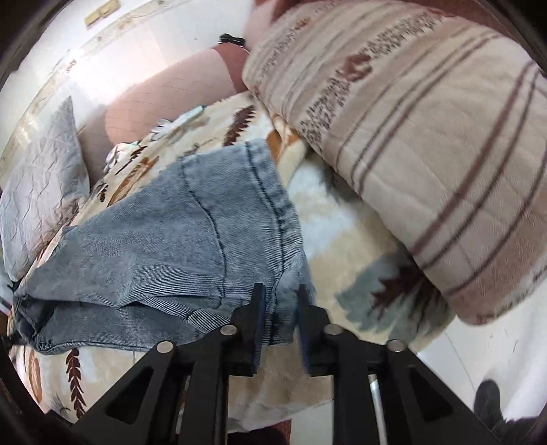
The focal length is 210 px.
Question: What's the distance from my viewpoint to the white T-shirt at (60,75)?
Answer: Not in the image

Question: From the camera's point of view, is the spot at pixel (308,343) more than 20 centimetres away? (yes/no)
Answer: No

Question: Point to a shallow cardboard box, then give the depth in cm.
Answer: Shallow cardboard box not found

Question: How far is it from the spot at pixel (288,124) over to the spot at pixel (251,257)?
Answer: Around 22.5 centimetres

